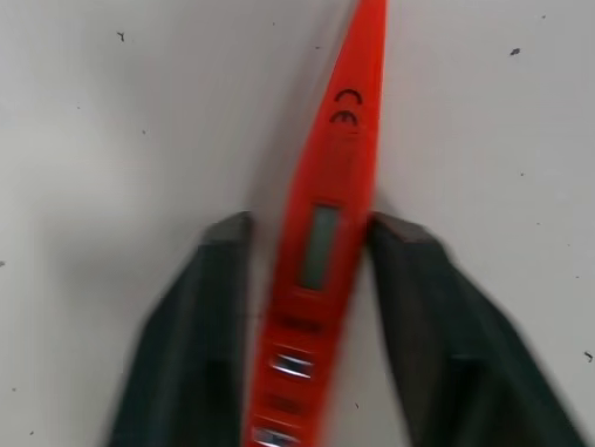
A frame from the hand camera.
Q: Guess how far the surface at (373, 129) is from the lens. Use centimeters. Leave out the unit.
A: 9.8
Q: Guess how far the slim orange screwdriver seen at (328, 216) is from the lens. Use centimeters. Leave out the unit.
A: 9.7
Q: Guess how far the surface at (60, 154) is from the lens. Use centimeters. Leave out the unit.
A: 10.4
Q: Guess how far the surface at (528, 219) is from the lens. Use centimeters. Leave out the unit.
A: 10.0
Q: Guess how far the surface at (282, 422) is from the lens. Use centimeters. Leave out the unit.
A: 10.1
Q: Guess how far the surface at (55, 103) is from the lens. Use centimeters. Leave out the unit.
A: 10.1
